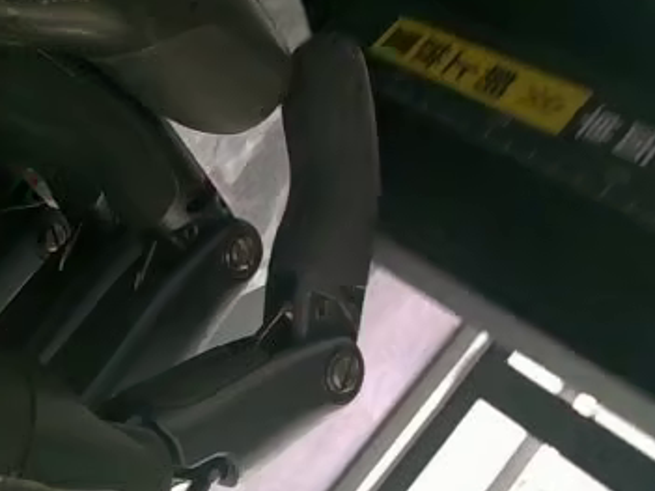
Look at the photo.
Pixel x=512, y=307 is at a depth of 254 mm.
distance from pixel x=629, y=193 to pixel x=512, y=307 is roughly 54 mm
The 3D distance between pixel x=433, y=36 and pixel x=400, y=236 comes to 88 mm.
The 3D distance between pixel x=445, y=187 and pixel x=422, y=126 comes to 29 mm.
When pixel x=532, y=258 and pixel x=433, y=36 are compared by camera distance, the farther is pixel x=433, y=36.
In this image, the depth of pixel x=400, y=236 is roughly 276 mm.
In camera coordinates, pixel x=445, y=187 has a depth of 280 mm.
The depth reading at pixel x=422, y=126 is 295 mm.
